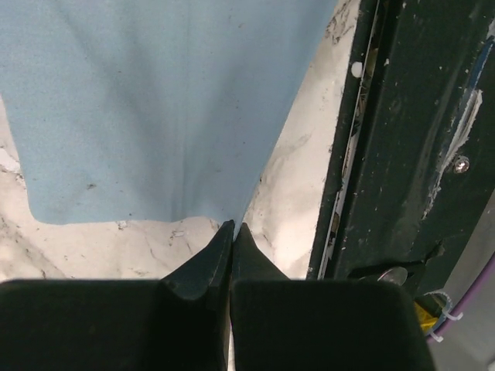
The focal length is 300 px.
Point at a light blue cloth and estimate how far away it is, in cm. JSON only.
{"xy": [148, 106], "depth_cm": 12.8}
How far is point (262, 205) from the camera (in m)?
0.173
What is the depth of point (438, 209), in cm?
21.9
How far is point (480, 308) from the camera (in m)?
0.319
